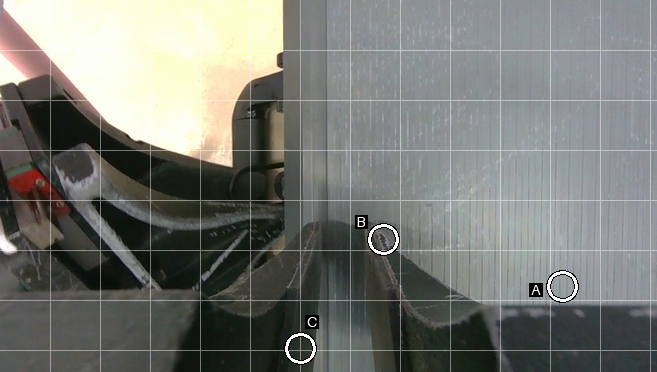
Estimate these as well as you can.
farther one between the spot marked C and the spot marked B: spot marked B
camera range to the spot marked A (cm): 14.1
